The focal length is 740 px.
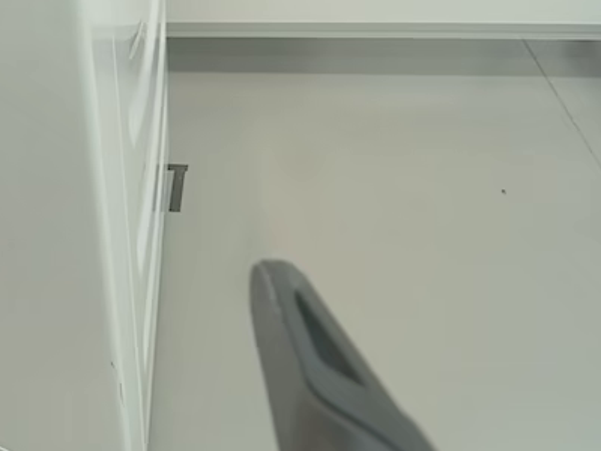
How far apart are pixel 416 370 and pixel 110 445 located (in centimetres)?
30.0

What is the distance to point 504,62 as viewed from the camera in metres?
1.028

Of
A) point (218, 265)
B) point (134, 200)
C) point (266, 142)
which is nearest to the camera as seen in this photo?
point (134, 200)

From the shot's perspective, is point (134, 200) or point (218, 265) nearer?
point (134, 200)

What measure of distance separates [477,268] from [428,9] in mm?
327

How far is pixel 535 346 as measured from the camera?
2.145 feet

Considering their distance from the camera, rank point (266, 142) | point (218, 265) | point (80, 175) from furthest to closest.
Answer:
point (266, 142) > point (218, 265) > point (80, 175)

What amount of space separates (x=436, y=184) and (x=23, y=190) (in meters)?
0.596

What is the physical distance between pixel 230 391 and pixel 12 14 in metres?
0.406

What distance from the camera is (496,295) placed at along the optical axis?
698 millimetres

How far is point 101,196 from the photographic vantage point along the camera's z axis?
11.14 inches

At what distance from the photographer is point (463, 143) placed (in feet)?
2.893

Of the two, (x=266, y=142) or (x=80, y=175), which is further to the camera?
(x=266, y=142)

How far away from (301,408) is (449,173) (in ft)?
2.486

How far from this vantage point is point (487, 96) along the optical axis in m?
0.962

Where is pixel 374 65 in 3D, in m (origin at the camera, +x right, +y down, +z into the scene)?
(0.084, -0.200, 1.002)

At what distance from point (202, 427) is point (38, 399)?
8.48 inches

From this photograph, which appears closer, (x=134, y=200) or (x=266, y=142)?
(x=134, y=200)

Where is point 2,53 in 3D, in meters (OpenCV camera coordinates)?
(-0.099, -0.060, 0.237)

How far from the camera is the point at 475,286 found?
704mm

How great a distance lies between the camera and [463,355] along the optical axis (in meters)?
0.637

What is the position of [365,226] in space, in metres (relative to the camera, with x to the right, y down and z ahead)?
(0.057, 0.000, 0.756)

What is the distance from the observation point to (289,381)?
0.328 ft
